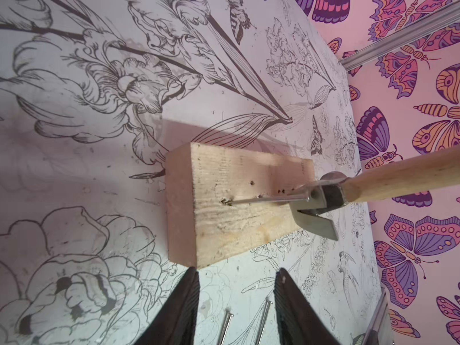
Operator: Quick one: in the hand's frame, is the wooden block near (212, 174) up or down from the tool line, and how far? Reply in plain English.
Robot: The gripper's vertical error to the wooden block near (212, 174), expressed in its own frame, is 2.1 cm up.
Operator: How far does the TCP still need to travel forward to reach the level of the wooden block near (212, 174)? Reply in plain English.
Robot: To be level with the wooden block near (212, 174), the gripper must still advance 6.2 cm.
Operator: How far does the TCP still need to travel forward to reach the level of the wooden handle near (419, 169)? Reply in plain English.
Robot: To be level with the wooden handle near (419, 169), the gripper must still advance 5.1 cm.
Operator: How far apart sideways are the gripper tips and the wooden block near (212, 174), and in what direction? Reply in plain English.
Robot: The lateral offset of the wooden block near (212, 174) from the gripper fingertips is 1.9 cm to the left.
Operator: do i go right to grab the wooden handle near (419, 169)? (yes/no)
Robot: Yes
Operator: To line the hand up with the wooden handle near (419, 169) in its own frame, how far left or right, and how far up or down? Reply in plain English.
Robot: To center the wooden handle near (419, 169) on the tool axis, the gripper moves 11.9 cm to the right and 3.0 cm up.
